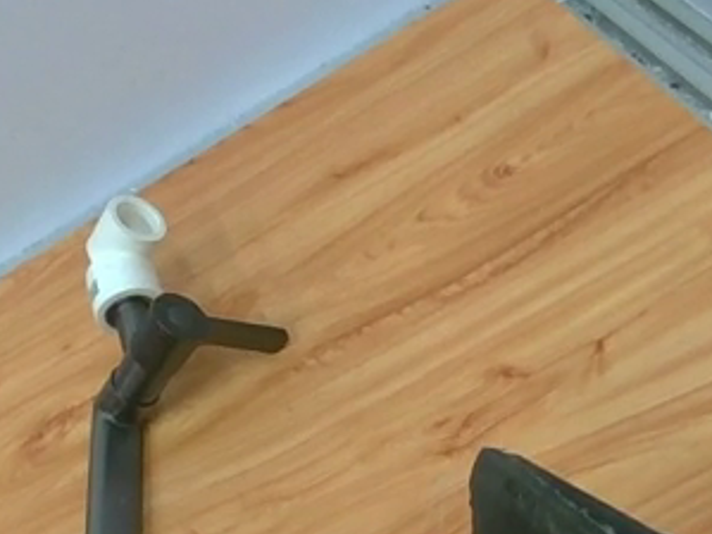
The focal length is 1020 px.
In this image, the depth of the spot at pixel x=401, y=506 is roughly 44.2 centimetres.
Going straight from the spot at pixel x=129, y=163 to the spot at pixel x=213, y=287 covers 14.0 centimetres.
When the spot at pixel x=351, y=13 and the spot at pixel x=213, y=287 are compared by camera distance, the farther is the spot at pixel x=351, y=13.
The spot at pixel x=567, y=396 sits 45.1 centimetres from the camera.
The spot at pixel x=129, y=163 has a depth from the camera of 66.2 centimetres.
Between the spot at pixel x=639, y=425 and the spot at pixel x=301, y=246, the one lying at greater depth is the spot at pixel x=301, y=246.
